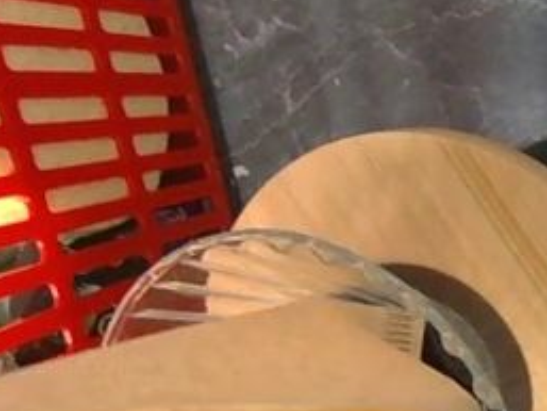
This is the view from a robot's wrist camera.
Query: From where the camera stands, is point column 484, row 79 or point column 275, row 118 closer?
Result: point column 484, row 79
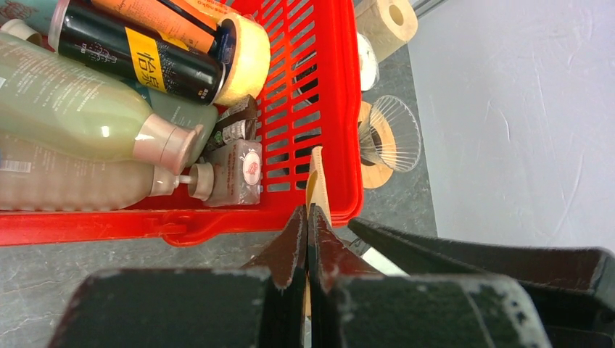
Query: From where the camera stands, is point column 43, row 218 or point column 452, row 32 closer?
Result: point column 43, row 218
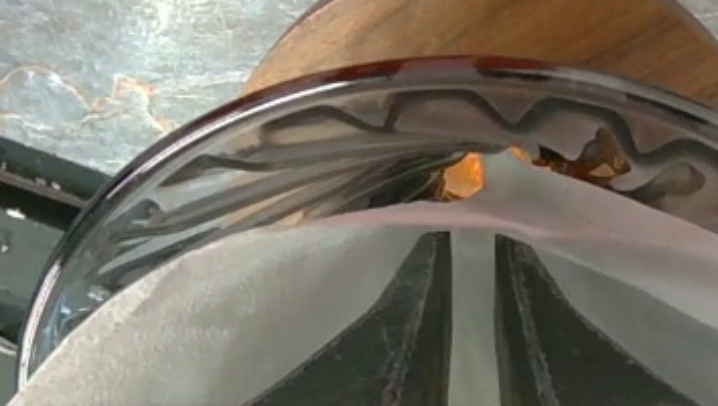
Query: From where the camera stands, is point column 254, row 41 or point column 426, row 250 closer?
Result: point column 426, row 250
